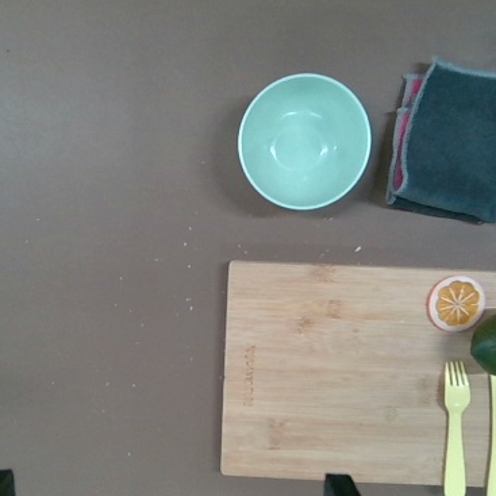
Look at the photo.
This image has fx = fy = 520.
Q1. Between the green bowl near x=306, y=127 and the orange slice near x=456, y=299, which one is actually smaller?
A1. The orange slice.

Q2. Toward the green bowl near x=306, y=127: must the orange slice near x=456, y=299 shift left or right in the frame?
A2. Left.

Q3. Which way across the photo must the cutting board near x=335, y=350 be dragged so that it reaches the orange slice near x=456, y=299? Answer right or left.
A3. Right.

Q4. Determine whether the cutting board near x=335, y=350 is down or up from the green bowl near x=306, y=127 in the image.
A4. Down.

